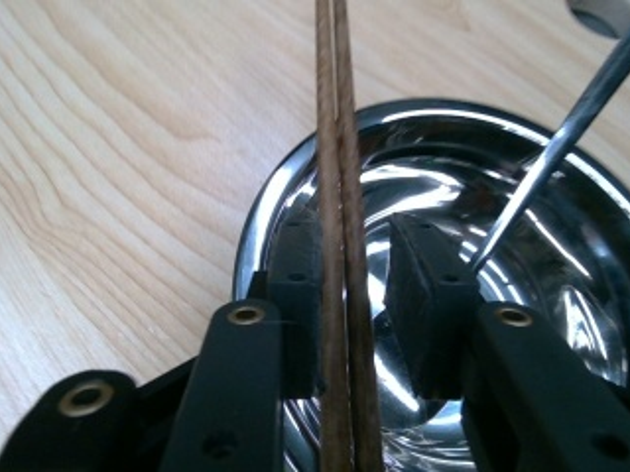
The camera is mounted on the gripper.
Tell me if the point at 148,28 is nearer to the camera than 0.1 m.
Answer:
nope
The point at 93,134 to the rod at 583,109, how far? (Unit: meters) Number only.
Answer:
0.191
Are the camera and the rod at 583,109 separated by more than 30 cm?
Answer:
nope
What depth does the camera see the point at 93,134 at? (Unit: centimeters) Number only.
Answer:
18.6
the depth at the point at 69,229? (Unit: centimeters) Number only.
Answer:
16.7
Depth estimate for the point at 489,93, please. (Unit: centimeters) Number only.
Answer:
22.5
